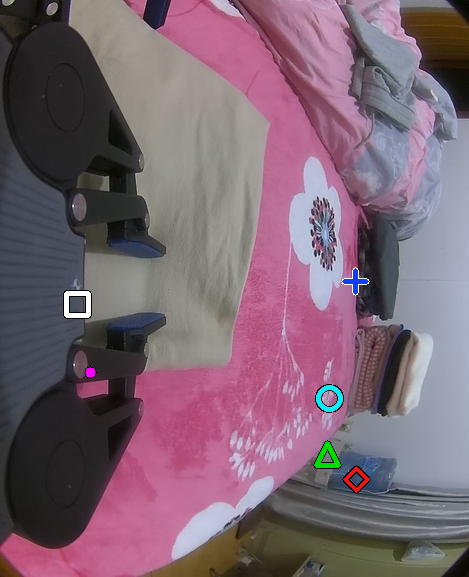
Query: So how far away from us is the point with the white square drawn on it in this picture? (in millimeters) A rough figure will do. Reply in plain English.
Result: Seen from the camera, the point with the white square drawn on it lies at a depth of 56 millimetres.
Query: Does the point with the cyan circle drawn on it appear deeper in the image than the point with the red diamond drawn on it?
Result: nope
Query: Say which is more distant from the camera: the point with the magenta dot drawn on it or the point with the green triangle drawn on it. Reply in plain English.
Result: Out of the point with the magenta dot drawn on it and the point with the green triangle drawn on it, the one further from the camera is the point with the green triangle drawn on it.
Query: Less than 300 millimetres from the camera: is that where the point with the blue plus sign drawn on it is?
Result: nope
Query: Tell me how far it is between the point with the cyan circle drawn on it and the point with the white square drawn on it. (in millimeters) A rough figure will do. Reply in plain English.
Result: The direct distance between the point with the cyan circle drawn on it and the point with the white square drawn on it works out to 521 millimetres.
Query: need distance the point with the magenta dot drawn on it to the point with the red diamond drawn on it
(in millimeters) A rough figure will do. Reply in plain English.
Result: Between the point with the magenta dot drawn on it and the point with the red diamond drawn on it, the distance is 1729 millimetres.
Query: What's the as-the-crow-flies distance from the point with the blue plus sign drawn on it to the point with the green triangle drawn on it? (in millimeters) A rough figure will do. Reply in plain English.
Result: The direct distance between the point with the blue plus sign drawn on it and the point with the green triangle drawn on it works out to 1287 millimetres.
